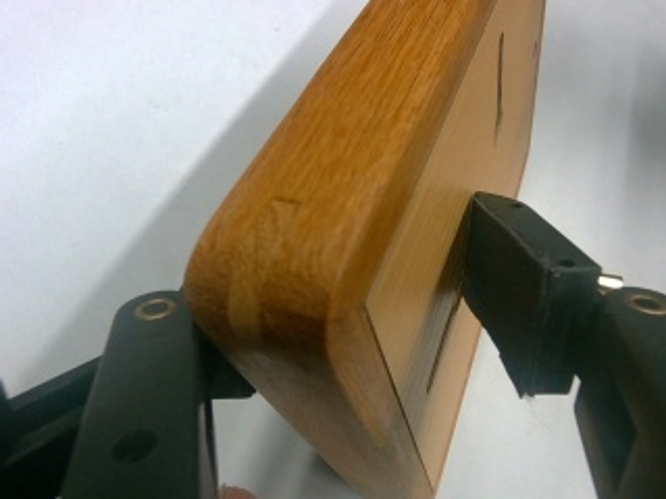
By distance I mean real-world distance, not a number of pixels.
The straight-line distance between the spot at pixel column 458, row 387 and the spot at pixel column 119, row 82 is 6.6 in.
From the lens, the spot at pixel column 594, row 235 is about 8.7 in away.
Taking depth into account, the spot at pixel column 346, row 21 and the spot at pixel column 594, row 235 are 6.6 in apart.
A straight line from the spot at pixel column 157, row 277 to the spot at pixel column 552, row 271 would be 4.8 in long.
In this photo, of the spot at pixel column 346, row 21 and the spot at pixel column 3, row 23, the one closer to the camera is the spot at pixel column 3, row 23.
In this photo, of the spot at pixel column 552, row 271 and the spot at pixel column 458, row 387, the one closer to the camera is the spot at pixel column 552, row 271.
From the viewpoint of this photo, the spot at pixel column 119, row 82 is 7.0 in away.
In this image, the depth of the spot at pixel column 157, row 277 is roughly 5.9 in.
